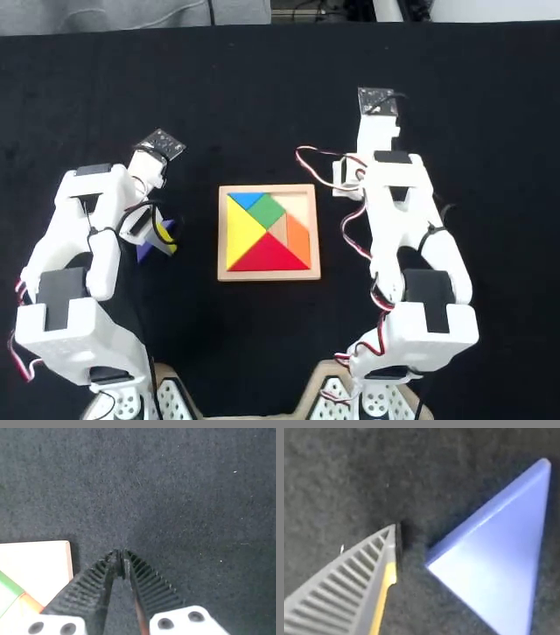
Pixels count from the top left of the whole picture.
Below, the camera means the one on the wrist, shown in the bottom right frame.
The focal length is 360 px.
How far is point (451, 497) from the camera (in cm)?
11.5
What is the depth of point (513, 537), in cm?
11.5
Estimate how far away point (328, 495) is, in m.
0.113
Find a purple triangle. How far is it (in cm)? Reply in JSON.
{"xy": [498, 558], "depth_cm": 11.7}
